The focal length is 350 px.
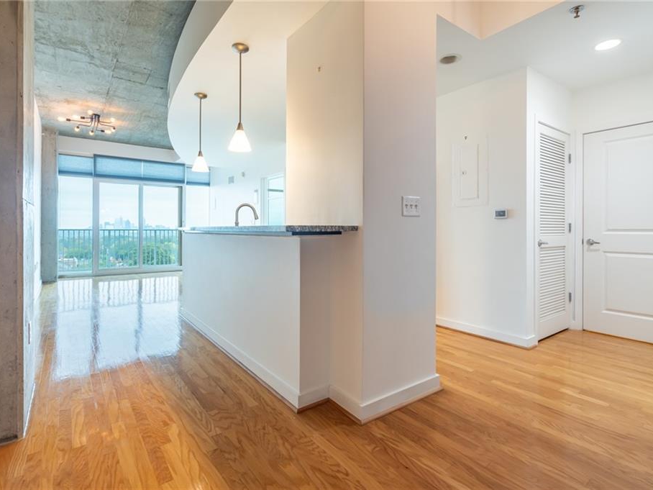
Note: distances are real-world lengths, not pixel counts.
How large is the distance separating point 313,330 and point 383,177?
0.99 meters

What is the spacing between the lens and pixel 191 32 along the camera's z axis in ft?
9.85

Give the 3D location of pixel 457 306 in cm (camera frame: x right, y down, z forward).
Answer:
(135, 64, 366)

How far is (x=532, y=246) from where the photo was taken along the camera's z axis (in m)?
3.22

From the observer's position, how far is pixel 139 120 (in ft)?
20.6

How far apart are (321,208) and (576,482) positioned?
184cm

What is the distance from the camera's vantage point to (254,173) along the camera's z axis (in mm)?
7854

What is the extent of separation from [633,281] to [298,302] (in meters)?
3.36

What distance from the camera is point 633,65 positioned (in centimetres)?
311

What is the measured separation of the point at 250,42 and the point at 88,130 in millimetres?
6001

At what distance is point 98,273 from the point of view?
772cm

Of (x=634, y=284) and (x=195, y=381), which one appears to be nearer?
(x=195, y=381)

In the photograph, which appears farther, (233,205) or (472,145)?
(233,205)

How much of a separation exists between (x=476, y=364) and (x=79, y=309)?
15.3 feet

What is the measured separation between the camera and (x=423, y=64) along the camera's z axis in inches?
88.3

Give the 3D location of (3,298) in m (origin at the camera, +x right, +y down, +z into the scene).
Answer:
(-1.55, 0.26, 1.69)

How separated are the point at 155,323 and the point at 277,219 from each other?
400 centimetres

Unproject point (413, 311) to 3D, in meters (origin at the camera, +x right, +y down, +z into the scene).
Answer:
(0.54, 0.42, 2.21)

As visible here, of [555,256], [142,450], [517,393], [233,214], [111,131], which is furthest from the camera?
[233,214]

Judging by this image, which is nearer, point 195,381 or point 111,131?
point 195,381

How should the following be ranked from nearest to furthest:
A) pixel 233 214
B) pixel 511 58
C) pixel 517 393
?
1. pixel 517 393
2. pixel 511 58
3. pixel 233 214

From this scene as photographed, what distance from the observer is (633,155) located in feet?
11.1

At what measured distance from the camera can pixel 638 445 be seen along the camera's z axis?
1.72m
